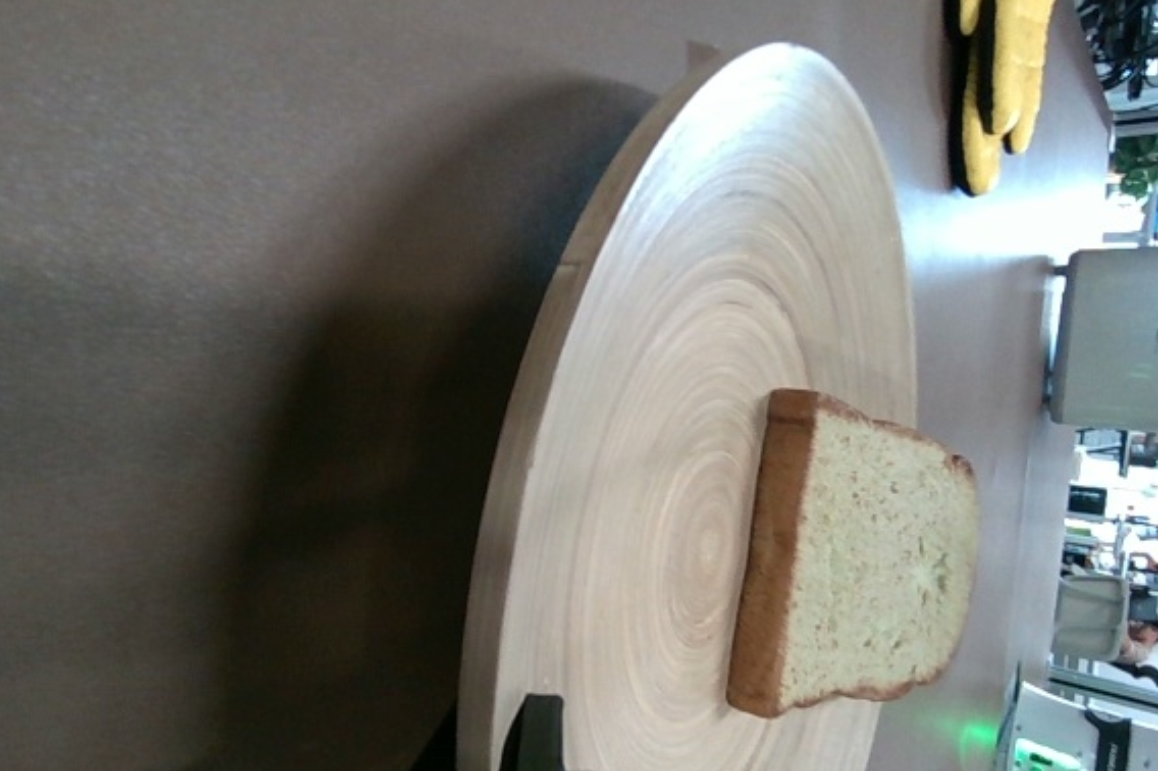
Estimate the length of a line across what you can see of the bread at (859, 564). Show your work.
True size ≈ 10.6 cm
Endpoints: (839, 696), (881, 421)
Size in pixels = √((881 − 839)² + (696 − 421)²) = 278 px
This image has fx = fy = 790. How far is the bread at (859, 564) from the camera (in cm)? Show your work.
Depth = focal length × true size ÷ size in pixels = 790 × 10.6 ÷ 278 = 30.1 cm
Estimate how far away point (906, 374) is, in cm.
33.6
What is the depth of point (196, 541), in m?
0.130
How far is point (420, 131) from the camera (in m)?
0.159
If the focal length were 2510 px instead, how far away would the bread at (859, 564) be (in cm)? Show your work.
Depth = focal length × true size ÷ size in pixels = 2510 × 10.6 ÷ 278 = 95.7 cm
